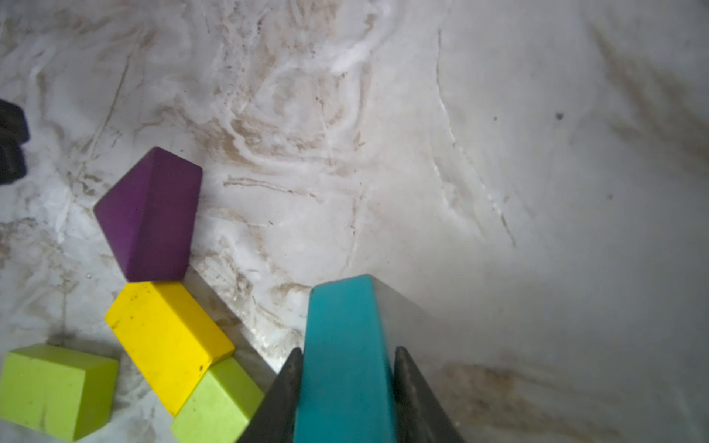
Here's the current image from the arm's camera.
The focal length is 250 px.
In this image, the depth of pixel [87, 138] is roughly 17 centimetres.
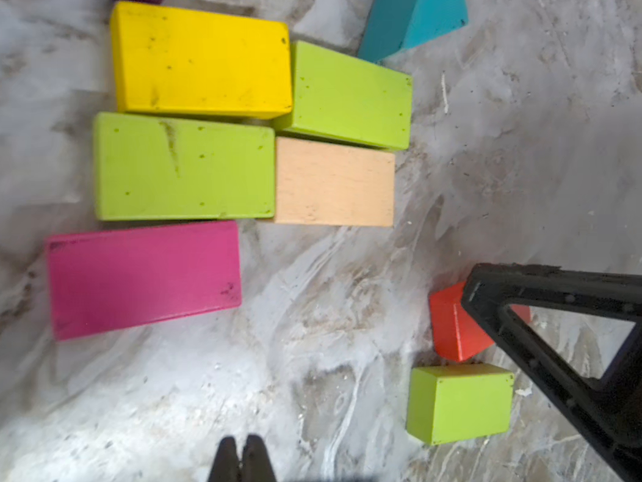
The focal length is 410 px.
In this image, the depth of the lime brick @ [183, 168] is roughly 12 centimetres.
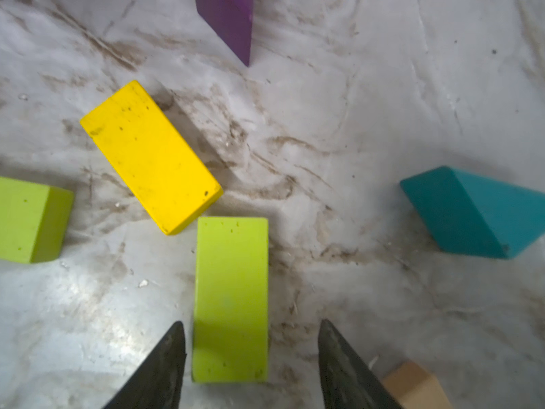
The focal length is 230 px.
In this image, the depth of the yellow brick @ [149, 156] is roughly 9 centimetres.
